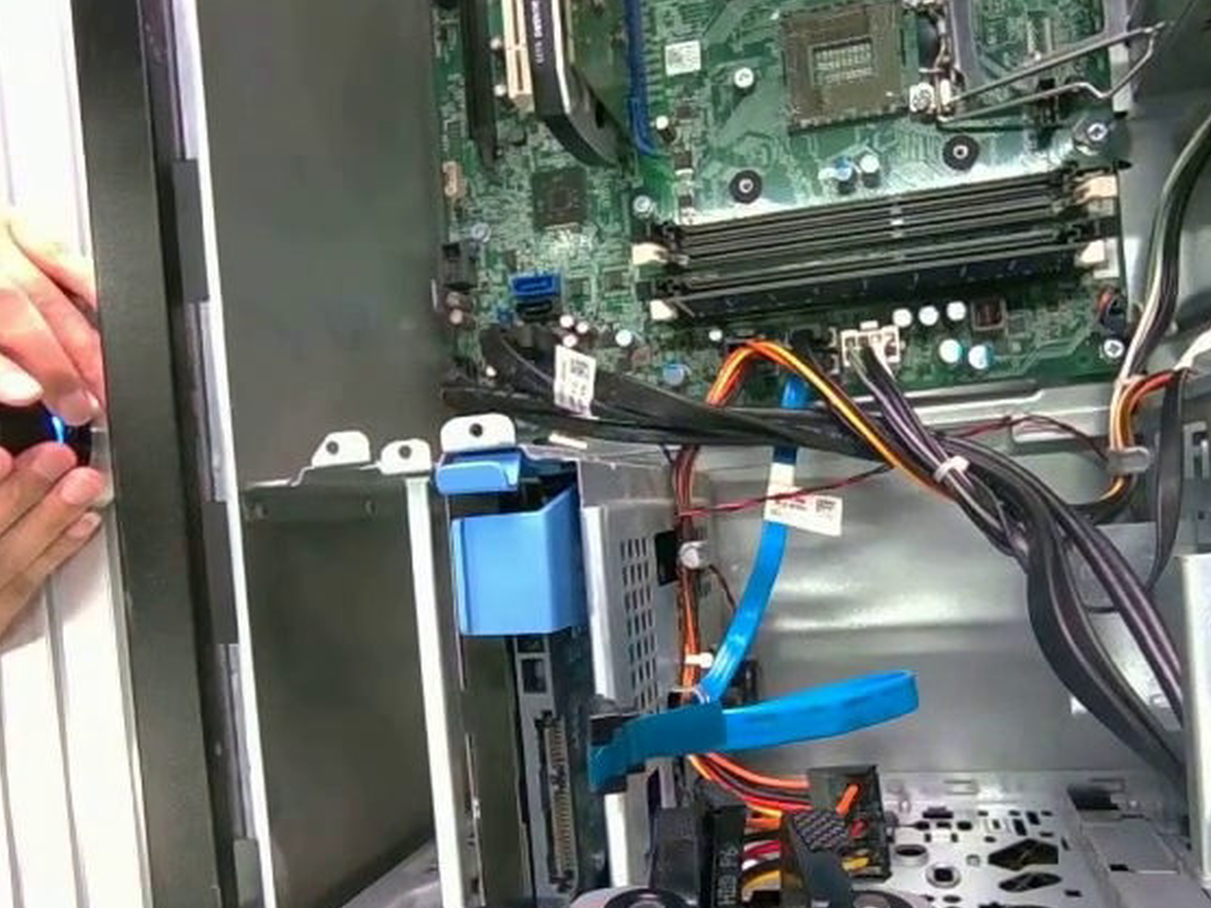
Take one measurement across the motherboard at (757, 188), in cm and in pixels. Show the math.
True size ≈ 23.9 cm
Edge pixels: (444, 188), (1116, 188)
Apparent size = 1116 − 444 = 672 px
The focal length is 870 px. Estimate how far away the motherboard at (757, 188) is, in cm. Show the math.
Distance = focal length × true size / apparent size = 870 × 23.9 / 672 = 30.9 cm
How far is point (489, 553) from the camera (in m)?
0.19
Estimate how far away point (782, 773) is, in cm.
33.3
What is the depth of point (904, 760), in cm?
32.5
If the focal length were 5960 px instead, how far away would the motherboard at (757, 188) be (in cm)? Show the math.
Distance = focal length × true size / apparent size = 5960 × 23.9 / 672 = 212.0 cm
